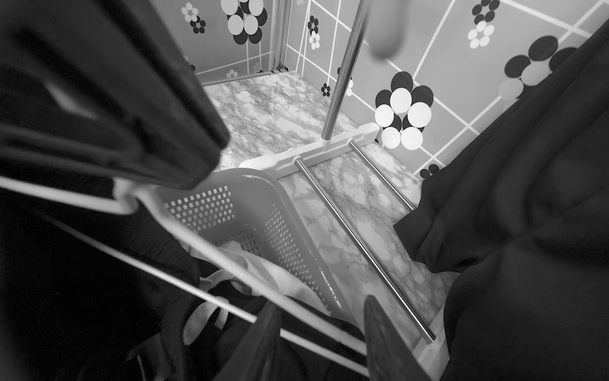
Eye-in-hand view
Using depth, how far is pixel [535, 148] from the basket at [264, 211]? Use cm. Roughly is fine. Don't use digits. Thirty-six centimetres
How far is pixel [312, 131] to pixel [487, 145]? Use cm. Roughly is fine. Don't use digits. Thirty-eight centimetres
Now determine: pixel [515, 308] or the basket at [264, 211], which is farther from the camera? The basket at [264, 211]
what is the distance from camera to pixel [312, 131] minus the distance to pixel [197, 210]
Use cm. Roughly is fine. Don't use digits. Twenty-eight centimetres
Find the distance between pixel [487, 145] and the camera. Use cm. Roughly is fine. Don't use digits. Thirty-five centimetres
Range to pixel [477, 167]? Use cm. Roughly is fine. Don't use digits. Thirty-four centimetres
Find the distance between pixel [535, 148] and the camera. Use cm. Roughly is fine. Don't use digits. Twenty-five centimetres
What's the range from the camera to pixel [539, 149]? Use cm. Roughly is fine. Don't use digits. Twenty-four centimetres
